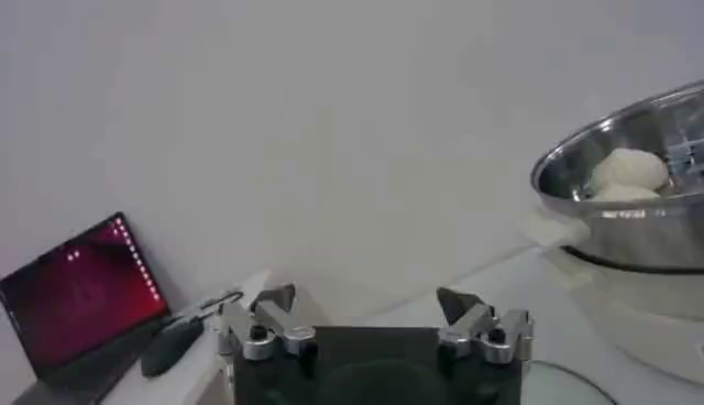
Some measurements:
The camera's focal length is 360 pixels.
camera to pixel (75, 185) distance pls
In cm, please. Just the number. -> 77.2
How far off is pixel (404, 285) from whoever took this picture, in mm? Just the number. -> 750
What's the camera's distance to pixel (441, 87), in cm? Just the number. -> 64.1
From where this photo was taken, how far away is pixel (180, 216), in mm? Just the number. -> 763
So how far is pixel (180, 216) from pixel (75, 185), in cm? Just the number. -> 24.2
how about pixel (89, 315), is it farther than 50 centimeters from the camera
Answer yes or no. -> yes
